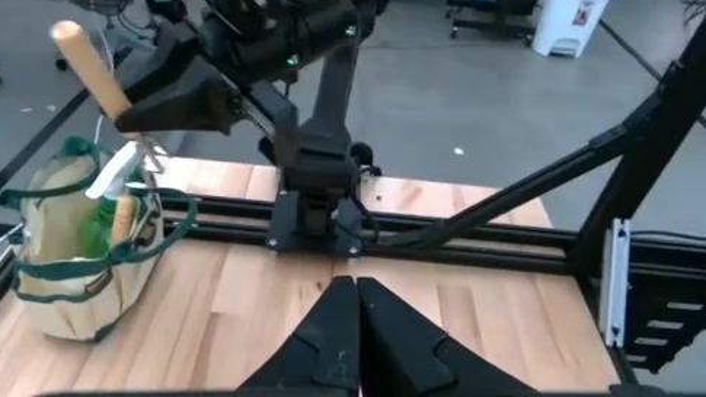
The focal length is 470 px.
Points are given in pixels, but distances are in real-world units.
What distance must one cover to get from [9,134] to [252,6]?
98.12 inches

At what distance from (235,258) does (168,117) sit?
0.320 meters

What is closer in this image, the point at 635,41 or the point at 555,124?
the point at 555,124

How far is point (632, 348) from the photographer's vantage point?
729mm

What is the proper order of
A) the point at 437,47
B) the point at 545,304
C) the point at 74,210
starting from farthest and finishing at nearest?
the point at 437,47 > the point at 545,304 > the point at 74,210

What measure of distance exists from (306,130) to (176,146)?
1860mm

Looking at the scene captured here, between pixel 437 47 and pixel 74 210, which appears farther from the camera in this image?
pixel 437 47

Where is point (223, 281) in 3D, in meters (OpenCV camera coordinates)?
(-0.165, 0.105, 0.582)

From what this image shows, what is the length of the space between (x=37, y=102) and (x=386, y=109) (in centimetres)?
192.7

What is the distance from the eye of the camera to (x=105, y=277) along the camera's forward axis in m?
0.441

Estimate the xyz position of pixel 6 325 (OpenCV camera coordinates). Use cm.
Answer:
(-39.2, 14.3, 49.2)

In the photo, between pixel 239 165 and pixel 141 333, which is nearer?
pixel 141 333

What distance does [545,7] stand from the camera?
11.561 feet

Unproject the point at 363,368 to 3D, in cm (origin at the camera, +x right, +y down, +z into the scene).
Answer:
(0.2, 3.2, 8.6)

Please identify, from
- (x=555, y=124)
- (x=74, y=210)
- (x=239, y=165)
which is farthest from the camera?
(x=555, y=124)

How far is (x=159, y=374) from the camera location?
0.473 metres

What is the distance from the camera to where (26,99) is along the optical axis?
244.4 centimetres

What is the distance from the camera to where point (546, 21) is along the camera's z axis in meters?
3.526

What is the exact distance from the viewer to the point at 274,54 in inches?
13.68

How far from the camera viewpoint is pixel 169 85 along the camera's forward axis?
1.053 feet

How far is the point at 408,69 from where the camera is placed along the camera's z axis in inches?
127.38

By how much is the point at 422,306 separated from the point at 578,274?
232 millimetres
